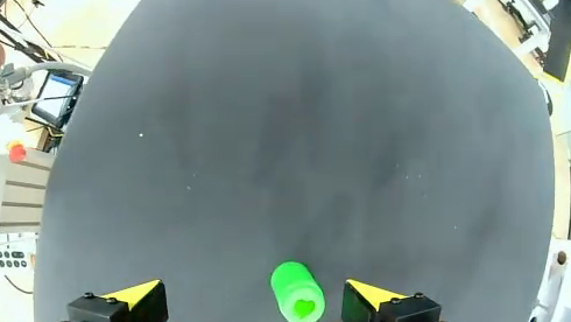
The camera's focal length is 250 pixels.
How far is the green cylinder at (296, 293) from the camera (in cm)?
12.2
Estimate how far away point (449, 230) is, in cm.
16.5
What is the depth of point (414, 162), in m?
0.169
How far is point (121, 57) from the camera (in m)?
0.175
